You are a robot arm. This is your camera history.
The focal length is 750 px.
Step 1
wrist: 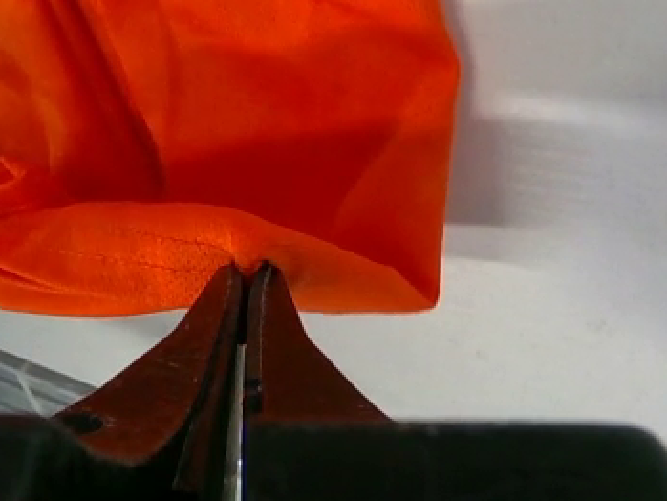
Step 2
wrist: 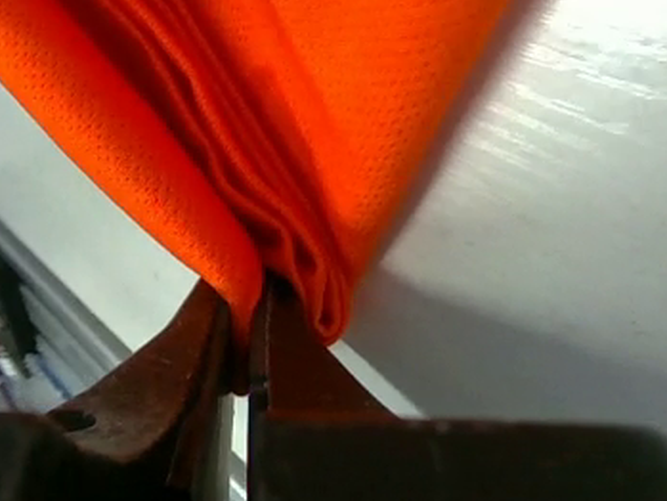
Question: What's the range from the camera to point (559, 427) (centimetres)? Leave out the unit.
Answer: 3.6

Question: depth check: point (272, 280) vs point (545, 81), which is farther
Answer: point (272, 280)

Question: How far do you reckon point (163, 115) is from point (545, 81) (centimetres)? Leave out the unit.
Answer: 7.2

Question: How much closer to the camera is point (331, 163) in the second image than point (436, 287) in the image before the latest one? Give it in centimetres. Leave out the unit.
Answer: 8.2

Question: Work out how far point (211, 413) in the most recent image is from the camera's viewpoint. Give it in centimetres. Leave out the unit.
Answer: 7.9

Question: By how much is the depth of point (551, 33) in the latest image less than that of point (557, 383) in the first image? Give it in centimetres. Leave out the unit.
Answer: 13.8

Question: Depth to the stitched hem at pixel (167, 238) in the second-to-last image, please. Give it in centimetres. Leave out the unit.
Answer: 17.3

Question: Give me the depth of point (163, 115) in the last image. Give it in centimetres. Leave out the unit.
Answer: 13.4

